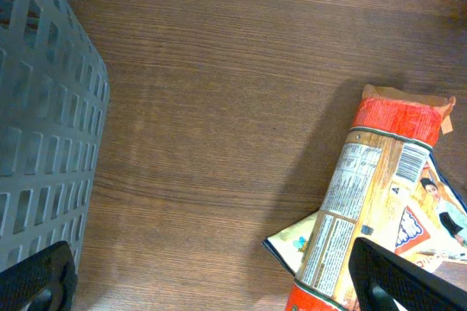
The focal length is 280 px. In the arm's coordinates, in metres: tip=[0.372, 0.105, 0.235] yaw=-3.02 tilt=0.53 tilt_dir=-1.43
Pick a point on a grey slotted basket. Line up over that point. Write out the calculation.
Grey slotted basket: pixel (6, 130)
Spot straight below the gripper: (215, 198)
Offset right in the image ~ -0.125 m
Offset up in the image ~ 0.054 m
Image right, in the arm's axes = (cos(yaw), sin(yaw)) = (cos(-3.02), sin(-3.02)) = (-0.993, -0.121)
Image up, in the arm's axes = (-sin(yaw), cos(yaw)) = (0.121, -0.993)
Move = offset right * image right + offset up * image up = -0.125 * (-0.993, -0.121) + 0.054 * (0.121, -0.993) = (0.131, -0.038) m
New position = tip + move = (0.372, 0.105) + (0.131, -0.038) = (0.503, 0.067) m
Length of the move = sqrt(0.131**2 + (-0.038)**2) = 0.136 m
Lined up to begin with (within 0.02 m)? 0.136 >= 0.02, so no
